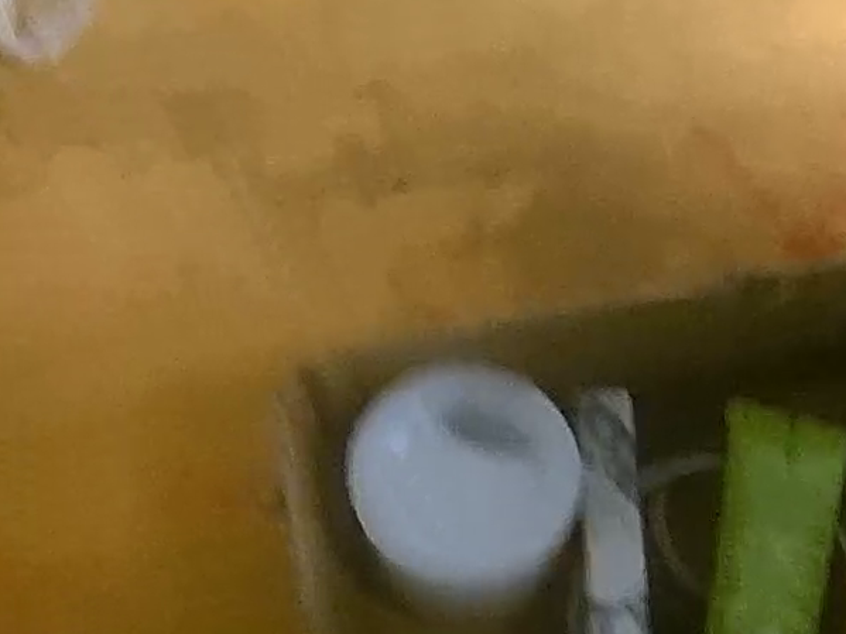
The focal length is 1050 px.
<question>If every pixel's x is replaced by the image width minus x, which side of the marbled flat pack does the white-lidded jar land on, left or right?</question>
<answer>Right</answer>
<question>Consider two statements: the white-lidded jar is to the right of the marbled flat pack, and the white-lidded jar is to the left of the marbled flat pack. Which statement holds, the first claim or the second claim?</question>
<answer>The second claim</answer>
